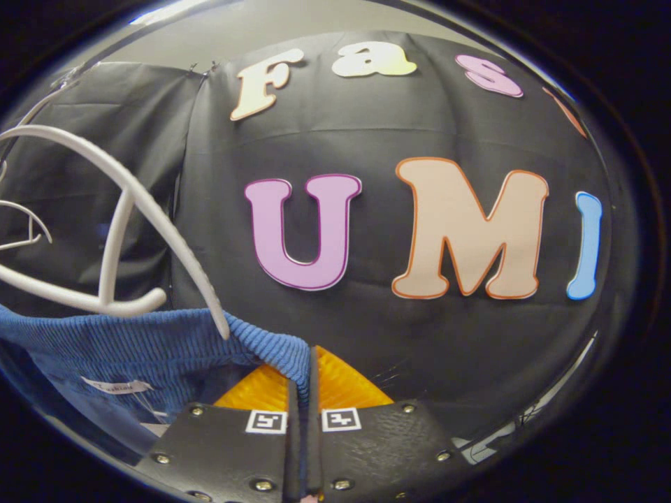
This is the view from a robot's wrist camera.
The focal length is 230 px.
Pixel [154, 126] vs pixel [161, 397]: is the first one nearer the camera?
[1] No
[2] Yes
1
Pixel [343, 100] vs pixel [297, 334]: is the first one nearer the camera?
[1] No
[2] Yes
2
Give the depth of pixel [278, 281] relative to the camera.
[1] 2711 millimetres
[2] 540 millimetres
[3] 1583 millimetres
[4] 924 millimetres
2
